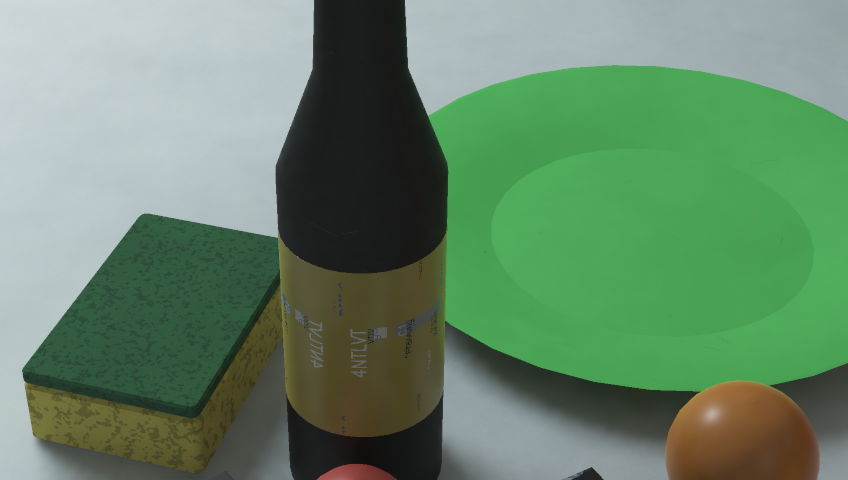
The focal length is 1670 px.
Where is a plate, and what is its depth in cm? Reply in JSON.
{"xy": [648, 226], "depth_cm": 78.4}
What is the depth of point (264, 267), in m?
0.702
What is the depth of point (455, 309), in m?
0.708
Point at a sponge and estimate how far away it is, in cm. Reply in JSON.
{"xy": [160, 344], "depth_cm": 66.0}
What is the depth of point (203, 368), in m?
0.648
